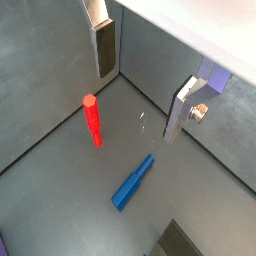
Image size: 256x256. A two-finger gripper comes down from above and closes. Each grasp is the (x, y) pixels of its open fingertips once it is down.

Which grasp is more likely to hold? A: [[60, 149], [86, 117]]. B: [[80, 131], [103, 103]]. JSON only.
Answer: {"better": "B", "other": "finger_hits_object"}

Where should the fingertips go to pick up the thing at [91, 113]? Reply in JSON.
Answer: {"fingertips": [[80, 120], [104, 112]]}

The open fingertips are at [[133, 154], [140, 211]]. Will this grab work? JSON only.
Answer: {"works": true}

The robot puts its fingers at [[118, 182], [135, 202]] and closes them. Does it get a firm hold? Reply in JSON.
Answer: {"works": true}

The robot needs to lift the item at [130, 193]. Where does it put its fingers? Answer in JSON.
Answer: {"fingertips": [[126, 172], [143, 192]]}

